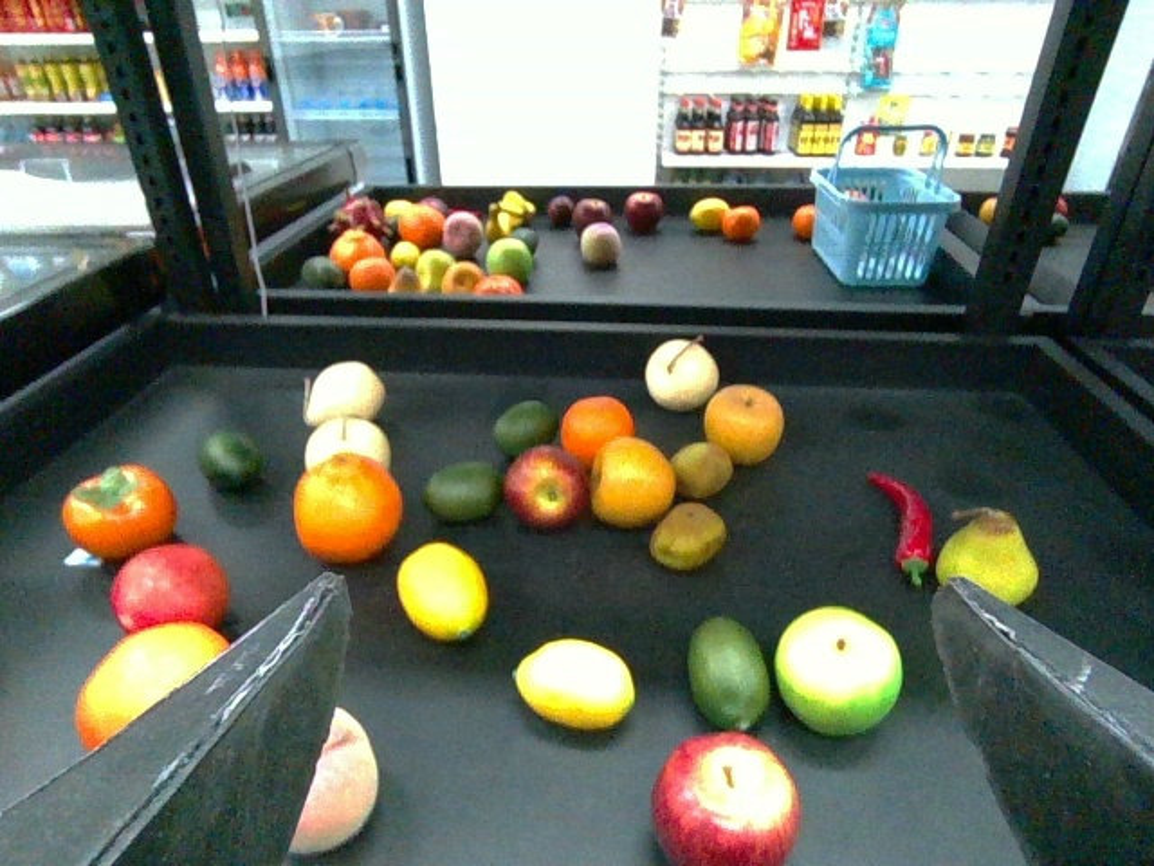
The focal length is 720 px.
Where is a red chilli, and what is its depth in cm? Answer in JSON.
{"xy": [915, 540], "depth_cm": 64.7}
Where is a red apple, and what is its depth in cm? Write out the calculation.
Location: (727, 803)
Endpoints: (651, 798), (799, 798)
Size in pixels = 799 - 651 = 148 px
Real size ≈ 8.6 cm
Distance from the camera = focal length * real size / size in pixels = 720 * 8.6 / 148 = 41.8 cm
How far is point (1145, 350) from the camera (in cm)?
96.1
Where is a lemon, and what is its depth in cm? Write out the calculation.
Location: (570, 681)
Endpoints: (516, 684), (631, 684)
Size in pixels = 631 - 516 = 115 px
Real size ≈ 8.4 cm
Distance from the camera = focal length * real size / size in pixels = 720 * 8.4 / 115 = 52.6 cm
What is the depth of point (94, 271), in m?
0.930
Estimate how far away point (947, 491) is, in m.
0.766
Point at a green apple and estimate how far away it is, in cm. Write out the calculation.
Location: (835, 659)
Endpoints: (794, 713), (881, 627)
Size in pixels = sqrt((881 - 794)^2 + (713 - 627)^2) = 122 px
Real size ≈ 9.1 cm
Distance from the camera = focal length * real size / size in pixels = 720 * 9.1 / 122 = 53.7 cm
